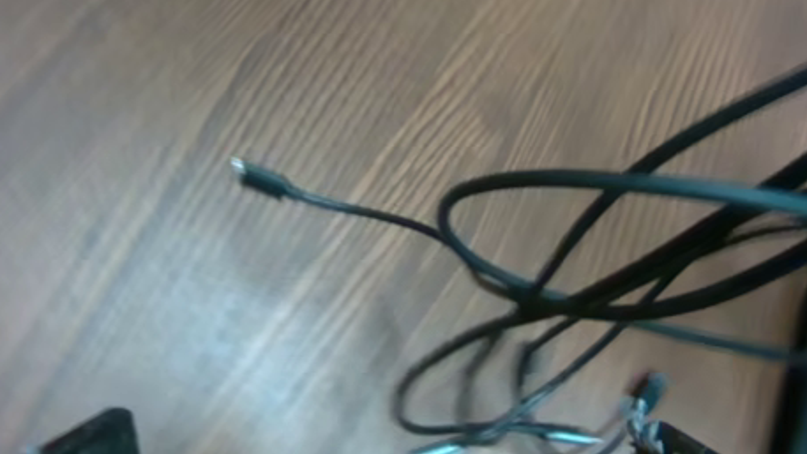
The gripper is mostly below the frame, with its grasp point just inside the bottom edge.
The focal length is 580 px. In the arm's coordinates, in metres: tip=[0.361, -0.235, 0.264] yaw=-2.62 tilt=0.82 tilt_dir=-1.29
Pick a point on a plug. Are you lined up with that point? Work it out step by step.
Plug: at (248, 174)
Going straight down, the gripper lands at: (282, 437)
Offset right in the image ≈ -0.034 m
Offset up in the image ≈ 0.165 m
Image right, in the arm's axes = (cos(yaw), sin(yaw)) = (cos(-2.62), sin(-2.62)) = (-0.867, -0.498)
Image up, in the arm's axes = (-sin(yaw), cos(yaw)) = (0.498, -0.867)
Move = offset right × image right + offset up × image up = -0.034 × (-0.867, -0.498) + 0.165 × (0.498, -0.867) = (0.112, -0.126) m
Target = tip + move = (0.361, -0.235) + (0.112, -0.126) = (0.473, -0.361) m
Distance to move = √(0.112² + (-0.126)²) = 0.169 m
Lined up (within 0.02 m)? 0.169 ≥ 0.02, so no
